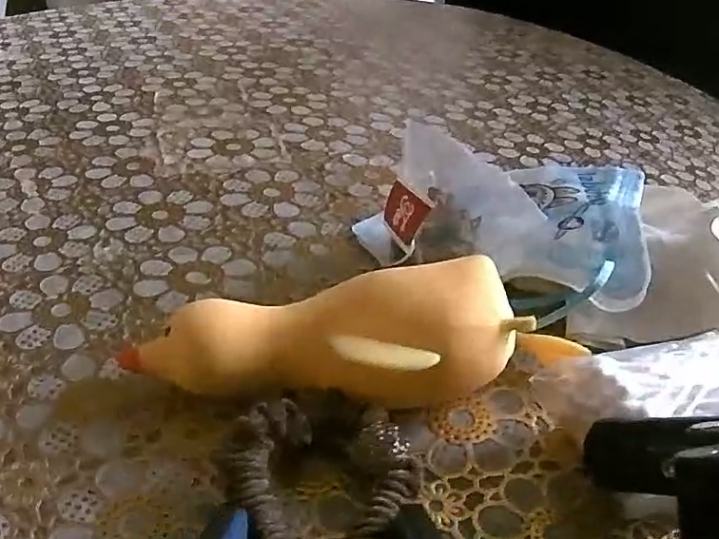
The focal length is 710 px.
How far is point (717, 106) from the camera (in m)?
0.464
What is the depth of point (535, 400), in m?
0.215
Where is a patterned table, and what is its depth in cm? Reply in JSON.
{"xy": [138, 146], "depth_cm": 32.2}
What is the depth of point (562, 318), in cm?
23.8
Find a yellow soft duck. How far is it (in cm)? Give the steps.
Position in the image: (357, 351)
Endpoints: (154, 375), (532, 318)
Size in pixels = √((532 − 154)² + (375 − 318)²) = 382 px
Actual size ≈ 10.8 cm
Depth = focal length × actual size / size in pixels = 710 × 10.8 / 382 = 20.1 cm
